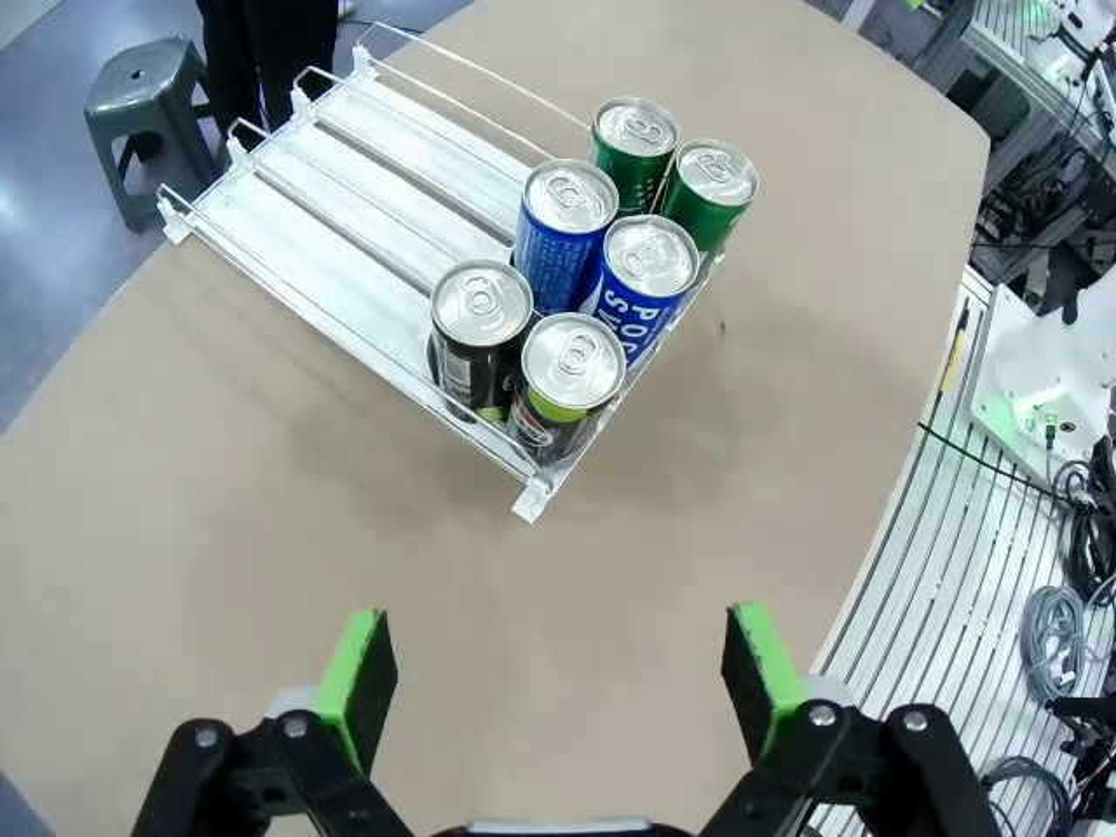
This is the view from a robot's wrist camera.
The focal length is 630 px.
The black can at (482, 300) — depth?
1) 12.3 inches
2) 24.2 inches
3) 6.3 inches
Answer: 1)
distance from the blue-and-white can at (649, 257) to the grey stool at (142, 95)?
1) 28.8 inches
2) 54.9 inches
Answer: 2)
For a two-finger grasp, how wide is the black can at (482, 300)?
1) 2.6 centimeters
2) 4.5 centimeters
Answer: 2)
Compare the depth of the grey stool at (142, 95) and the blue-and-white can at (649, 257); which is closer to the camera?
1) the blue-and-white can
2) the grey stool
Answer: 1)
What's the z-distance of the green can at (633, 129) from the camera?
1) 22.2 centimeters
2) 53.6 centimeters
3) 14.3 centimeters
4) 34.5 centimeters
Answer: 4)
